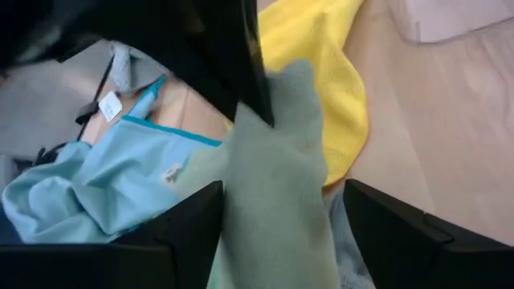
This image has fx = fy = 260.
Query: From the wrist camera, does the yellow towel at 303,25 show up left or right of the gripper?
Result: Pretty sure it's right.
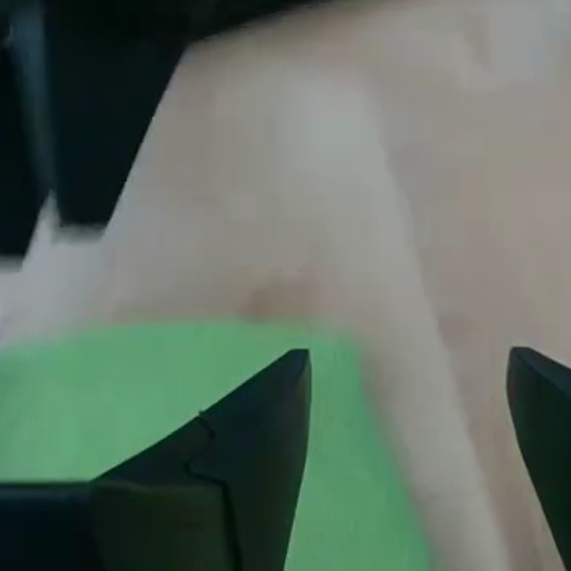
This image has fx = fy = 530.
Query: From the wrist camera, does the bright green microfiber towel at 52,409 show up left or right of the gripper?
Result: Pretty sure it's left.
